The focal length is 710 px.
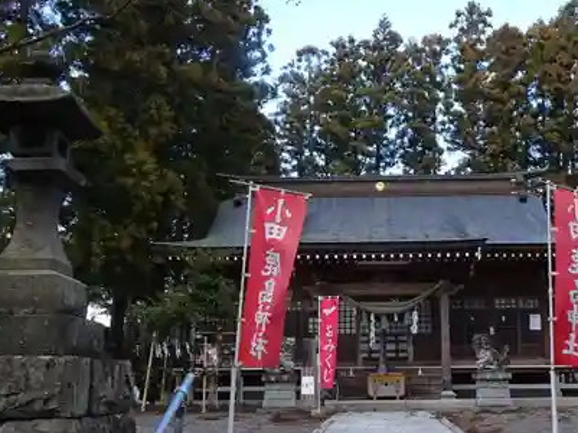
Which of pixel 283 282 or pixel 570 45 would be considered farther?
pixel 570 45

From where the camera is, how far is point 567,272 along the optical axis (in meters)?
6.14

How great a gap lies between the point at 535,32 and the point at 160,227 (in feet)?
69.2

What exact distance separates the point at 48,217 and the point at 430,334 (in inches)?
608

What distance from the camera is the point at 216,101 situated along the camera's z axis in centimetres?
1937

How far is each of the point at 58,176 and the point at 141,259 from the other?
12720 mm

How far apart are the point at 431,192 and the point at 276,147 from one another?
9.18m

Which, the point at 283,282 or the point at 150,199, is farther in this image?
the point at 150,199

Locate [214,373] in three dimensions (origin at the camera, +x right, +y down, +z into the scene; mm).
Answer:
(-1663, 3500, 15905)

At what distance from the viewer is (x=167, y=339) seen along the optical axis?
58.2ft

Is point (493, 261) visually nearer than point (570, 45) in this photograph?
Yes

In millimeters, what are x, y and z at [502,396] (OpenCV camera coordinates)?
(4841, 4072, 15560)

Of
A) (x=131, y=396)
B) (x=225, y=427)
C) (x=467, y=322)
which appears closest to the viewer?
(x=131, y=396)

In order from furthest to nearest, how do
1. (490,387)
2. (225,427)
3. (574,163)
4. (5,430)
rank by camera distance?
(574,163) → (490,387) → (225,427) → (5,430)

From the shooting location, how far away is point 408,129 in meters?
33.7

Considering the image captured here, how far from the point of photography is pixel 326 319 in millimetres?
14646

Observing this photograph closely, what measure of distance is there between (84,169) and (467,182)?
12.0m

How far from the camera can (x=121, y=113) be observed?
1676 centimetres

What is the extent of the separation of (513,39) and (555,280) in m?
28.0

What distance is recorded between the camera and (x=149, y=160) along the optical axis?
1644 centimetres

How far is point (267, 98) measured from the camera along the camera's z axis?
23.1 meters

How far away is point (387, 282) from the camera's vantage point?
18602 millimetres

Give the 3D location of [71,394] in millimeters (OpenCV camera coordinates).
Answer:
(-1247, 1030, 4171)
